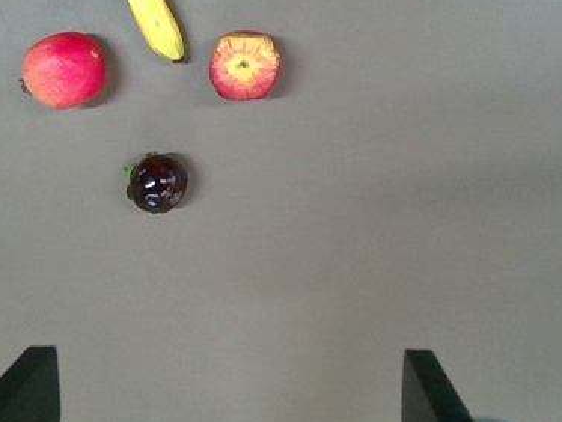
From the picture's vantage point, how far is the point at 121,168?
0.633m

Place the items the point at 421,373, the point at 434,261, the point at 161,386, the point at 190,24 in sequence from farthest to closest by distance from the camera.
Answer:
the point at 161,386 → the point at 434,261 → the point at 190,24 → the point at 421,373

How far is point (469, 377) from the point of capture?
692 mm

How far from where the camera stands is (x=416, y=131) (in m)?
0.614

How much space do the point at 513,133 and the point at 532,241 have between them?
0.123 metres

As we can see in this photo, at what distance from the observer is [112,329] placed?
0.688 metres

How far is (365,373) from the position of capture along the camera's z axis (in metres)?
0.695

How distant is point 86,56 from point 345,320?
1.305 feet

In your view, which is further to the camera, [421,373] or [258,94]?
[258,94]

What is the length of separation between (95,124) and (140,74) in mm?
74

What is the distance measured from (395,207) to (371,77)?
142 mm

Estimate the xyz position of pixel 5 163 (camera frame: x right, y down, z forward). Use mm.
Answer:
(-305, -53, 634)

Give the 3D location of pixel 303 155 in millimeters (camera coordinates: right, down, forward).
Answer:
(24, -60, 624)

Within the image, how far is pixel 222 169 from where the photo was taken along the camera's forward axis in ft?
2.070

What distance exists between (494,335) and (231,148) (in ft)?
1.191

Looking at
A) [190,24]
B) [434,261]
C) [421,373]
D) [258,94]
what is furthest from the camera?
[434,261]

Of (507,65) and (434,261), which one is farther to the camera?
(434,261)

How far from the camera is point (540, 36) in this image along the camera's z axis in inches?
22.97

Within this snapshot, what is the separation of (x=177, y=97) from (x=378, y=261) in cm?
28.4

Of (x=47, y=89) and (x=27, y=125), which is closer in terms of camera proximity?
(x=47, y=89)

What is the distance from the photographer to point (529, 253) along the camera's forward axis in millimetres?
648

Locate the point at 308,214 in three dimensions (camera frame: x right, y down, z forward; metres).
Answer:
(0.029, 0.003, 0.642)

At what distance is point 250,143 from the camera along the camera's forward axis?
0.622 m
